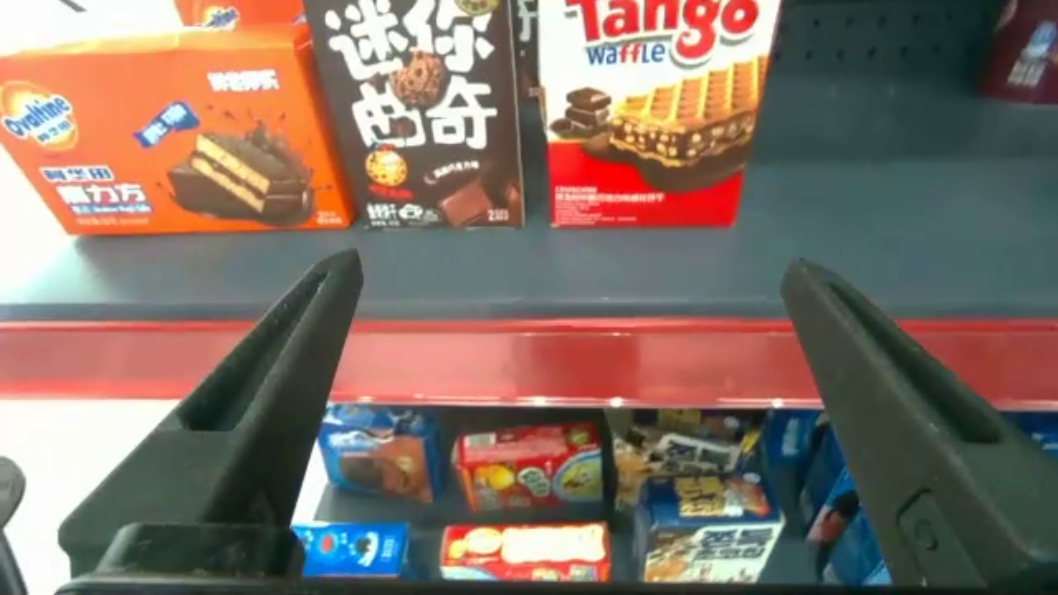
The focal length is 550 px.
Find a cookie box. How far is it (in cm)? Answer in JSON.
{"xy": [490, 552], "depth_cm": 48.7}
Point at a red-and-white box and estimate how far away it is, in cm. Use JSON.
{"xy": [652, 63], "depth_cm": 23.5}
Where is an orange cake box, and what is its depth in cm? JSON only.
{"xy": [167, 141], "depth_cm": 28.1}
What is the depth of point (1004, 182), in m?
0.312
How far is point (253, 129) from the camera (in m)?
0.273
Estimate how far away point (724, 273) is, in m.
0.258
